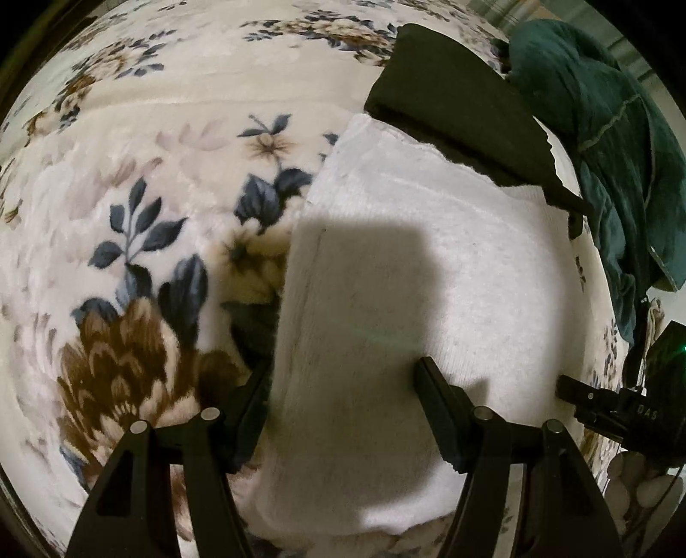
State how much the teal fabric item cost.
I can't tell its price from the photo.
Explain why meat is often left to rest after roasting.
Resting lets the juices settle back through the meat so less runs out when it is cut.
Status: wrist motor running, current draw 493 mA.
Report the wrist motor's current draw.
The wrist motor is drawing 493 mA.
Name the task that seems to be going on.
Folding laundry
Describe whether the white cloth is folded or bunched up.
Folded fairly flat
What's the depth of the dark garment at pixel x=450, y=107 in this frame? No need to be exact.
That's 0.21 meters.
